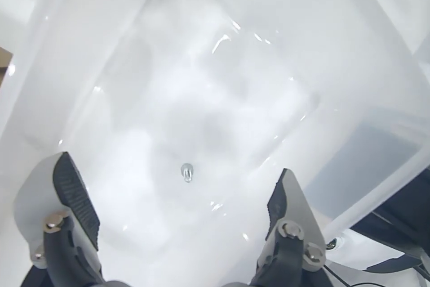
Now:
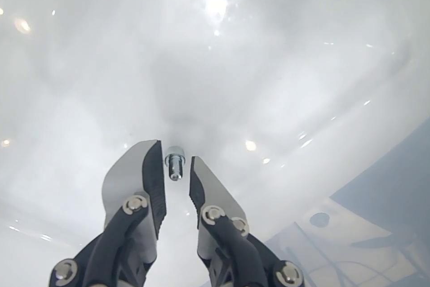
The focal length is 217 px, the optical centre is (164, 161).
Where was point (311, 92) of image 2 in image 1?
[262, 126]
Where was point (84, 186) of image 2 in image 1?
[125, 195]
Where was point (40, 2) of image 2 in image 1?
[110, 90]
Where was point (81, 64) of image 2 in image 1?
[129, 119]
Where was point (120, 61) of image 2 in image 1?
[150, 117]
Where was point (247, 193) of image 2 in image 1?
[235, 196]
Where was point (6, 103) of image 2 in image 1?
[84, 142]
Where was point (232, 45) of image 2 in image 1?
[210, 105]
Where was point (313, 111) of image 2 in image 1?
[266, 137]
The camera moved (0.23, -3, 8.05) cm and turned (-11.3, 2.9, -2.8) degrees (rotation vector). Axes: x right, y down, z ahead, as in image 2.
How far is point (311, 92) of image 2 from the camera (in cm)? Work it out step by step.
Same point in image 1: (262, 126)
Lens distortion: too large to triangulate
Estimated depth ~ 11.9 cm
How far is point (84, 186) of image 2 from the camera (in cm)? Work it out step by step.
Same point in image 1: (125, 195)
Lens distortion: small
With the camera's turn undone = (125, 195) rotated by (11.3, -2.9, 2.8) degrees = (113, 150)
Disparity in y = 150 - 186 = -36 px
Pixels from centre = 150 - 161 = -11 px
Depth = (focal length * move down - pixels from centre * move ahead) / disparity = (217 * (-3) - (-11) * 8.05) / (-36) = (-651 - (-88.55)) / (-36) = -562.45 / (-36) = 15.6 cm
